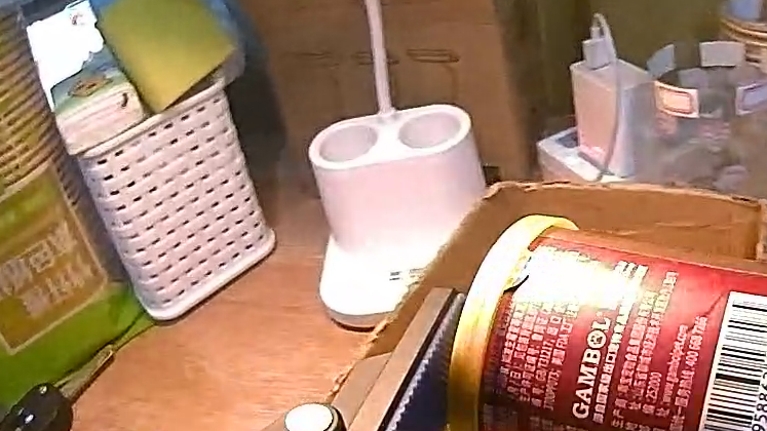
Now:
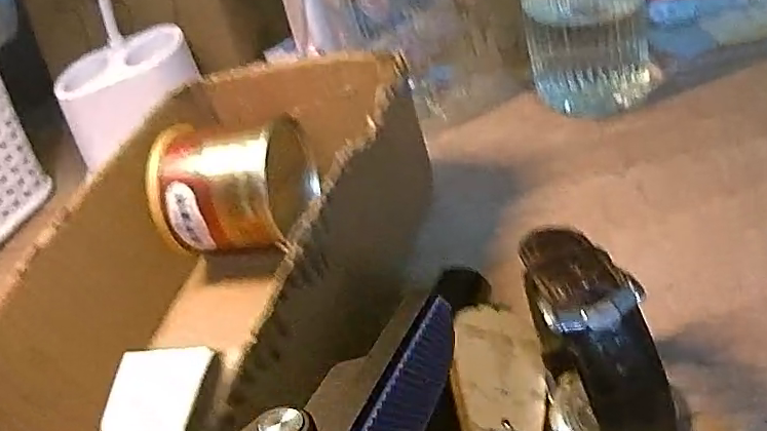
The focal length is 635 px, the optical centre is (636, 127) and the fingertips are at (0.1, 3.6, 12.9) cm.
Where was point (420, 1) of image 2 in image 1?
[739, 128]
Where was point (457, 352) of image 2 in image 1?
out of view
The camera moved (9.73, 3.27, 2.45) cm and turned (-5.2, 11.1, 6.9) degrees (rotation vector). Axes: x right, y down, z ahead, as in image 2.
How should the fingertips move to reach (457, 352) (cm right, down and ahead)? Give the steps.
Same point in image 1: out of view, so can't triangulate
Depth by eye: about 18.0 cm
Right of the camera: about -5.5 cm
Down from the camera: about 6.9 cm
Offset = (right, down, depth) - fingertips = (-5.5, 6.9, 18.0) - (0.1, 3.6, 12.9) = (-5.6, 3.3, 5.1) cm
Would the fingertips close on that exact spot? no
